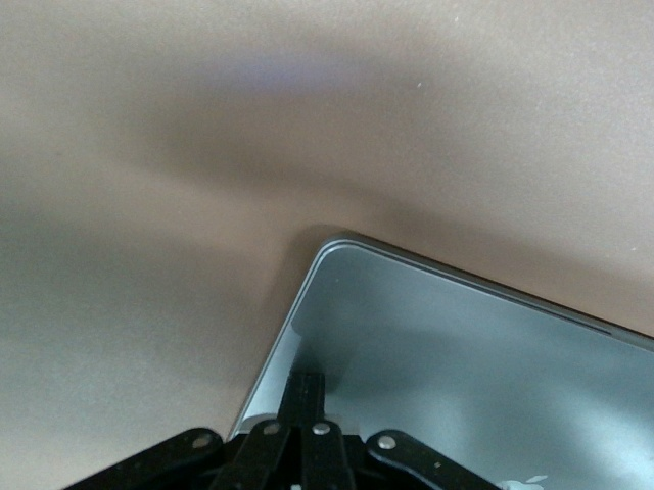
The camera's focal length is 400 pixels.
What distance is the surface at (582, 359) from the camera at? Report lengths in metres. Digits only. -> 0.171
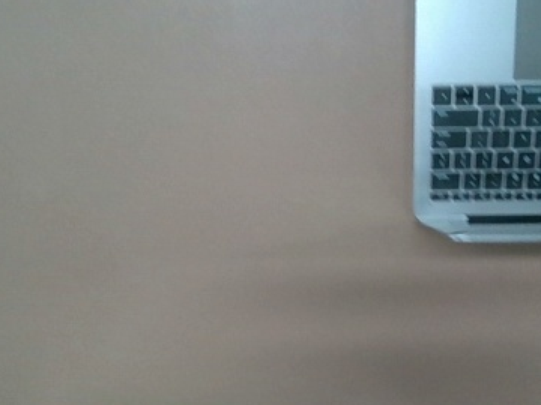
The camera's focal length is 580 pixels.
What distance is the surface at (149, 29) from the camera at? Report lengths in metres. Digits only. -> 0.526
